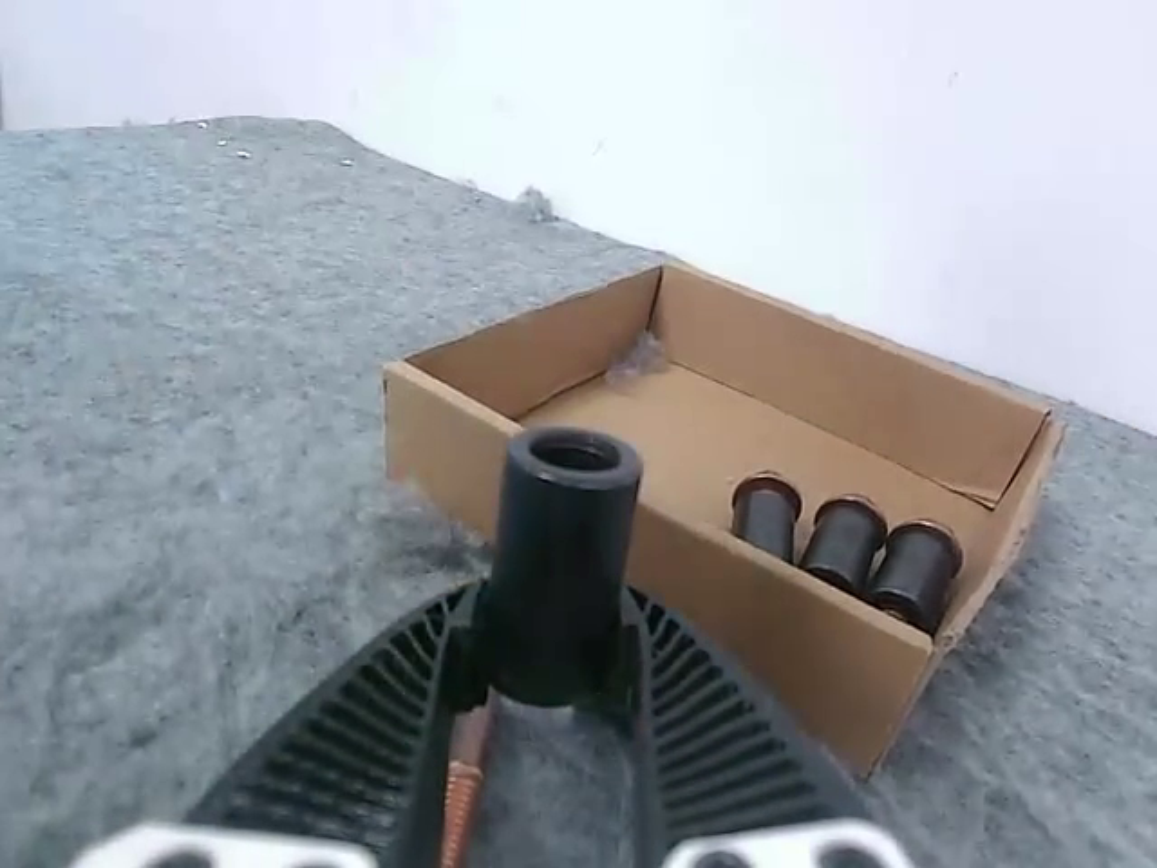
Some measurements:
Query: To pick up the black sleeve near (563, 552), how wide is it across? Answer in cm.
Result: 1.7 centimetres.
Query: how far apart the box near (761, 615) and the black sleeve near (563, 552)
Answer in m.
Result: 0.087 metres.
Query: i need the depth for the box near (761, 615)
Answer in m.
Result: 0.173 metres.
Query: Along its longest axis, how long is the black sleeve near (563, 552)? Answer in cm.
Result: 3.7 centimetres.
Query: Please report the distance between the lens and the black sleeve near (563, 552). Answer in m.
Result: 0.099 metres.
